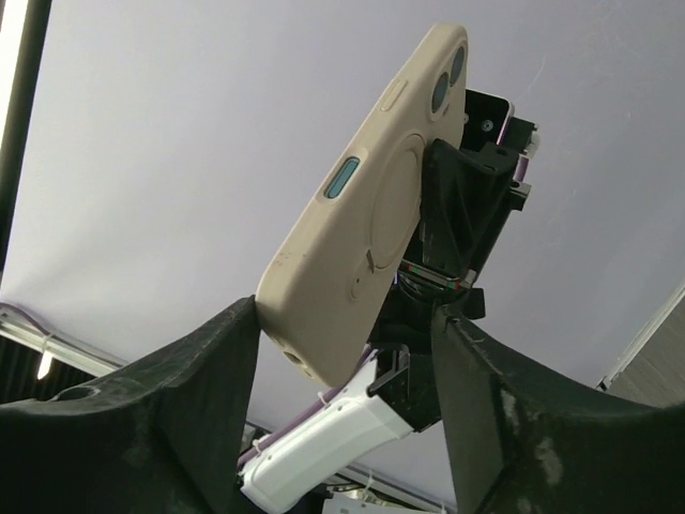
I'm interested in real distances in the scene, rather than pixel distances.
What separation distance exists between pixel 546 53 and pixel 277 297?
1.959ft

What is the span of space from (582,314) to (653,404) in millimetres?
171

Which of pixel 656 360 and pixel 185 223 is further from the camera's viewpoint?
pixel 185 223

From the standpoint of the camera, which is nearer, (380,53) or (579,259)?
(380,53)

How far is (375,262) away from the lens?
6.97 inches

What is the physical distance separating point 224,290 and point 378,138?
0.639 metres

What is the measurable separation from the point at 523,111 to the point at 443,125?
1.559ft

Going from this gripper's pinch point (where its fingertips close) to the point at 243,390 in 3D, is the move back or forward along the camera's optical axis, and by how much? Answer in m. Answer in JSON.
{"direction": "back", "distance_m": 0.026}

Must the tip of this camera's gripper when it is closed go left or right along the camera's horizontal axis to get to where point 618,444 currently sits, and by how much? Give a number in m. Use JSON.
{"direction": "right", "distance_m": 0.028}

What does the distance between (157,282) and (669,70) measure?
0.795 m

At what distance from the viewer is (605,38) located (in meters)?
0.571

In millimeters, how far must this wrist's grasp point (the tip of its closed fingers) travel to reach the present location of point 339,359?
31

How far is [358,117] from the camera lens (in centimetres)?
63.8

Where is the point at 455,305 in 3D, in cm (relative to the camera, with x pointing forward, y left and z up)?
(33.1, -8.1, -3.5)

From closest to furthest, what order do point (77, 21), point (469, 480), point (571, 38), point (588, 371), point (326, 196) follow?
1. point (469, 480)
2. point (326, 196)
3. point (571, 38)
4. point (77, 21)
5. point (588, 371)

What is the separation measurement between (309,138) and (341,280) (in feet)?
1.742

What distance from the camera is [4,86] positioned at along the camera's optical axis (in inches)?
79.33

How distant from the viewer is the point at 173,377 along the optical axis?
8.3 centimetres

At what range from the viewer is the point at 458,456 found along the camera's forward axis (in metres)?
0.106

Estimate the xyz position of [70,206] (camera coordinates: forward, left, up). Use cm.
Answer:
(73.4, 42.8, 8.0)

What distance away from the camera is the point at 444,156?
198 mm

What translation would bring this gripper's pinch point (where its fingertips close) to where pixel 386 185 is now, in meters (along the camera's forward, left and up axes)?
(0.020, -0.016, 0.043)

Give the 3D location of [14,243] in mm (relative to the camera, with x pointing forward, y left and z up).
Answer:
(769, 541, 22)

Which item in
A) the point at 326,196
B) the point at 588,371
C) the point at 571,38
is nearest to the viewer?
the point at 326,196

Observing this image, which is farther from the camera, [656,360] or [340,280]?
[656,360]

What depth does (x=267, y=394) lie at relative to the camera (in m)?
0.812

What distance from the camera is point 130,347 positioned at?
0.817 meters
